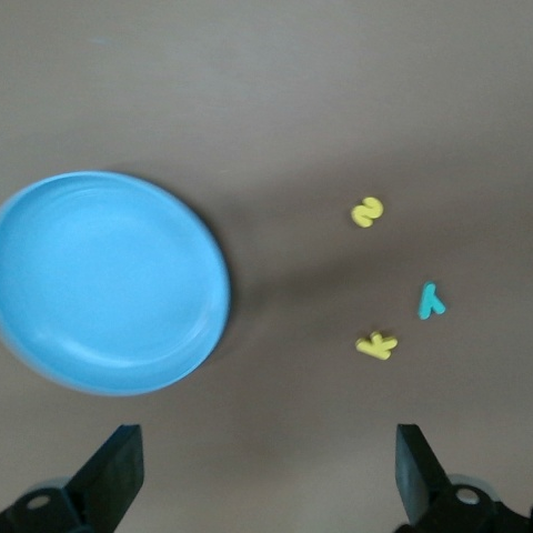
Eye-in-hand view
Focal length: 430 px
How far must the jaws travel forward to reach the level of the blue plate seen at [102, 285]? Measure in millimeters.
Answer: 211 mm.
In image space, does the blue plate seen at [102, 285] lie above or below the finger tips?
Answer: Above.
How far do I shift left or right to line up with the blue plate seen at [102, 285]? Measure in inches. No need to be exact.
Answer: Left: 6 in.
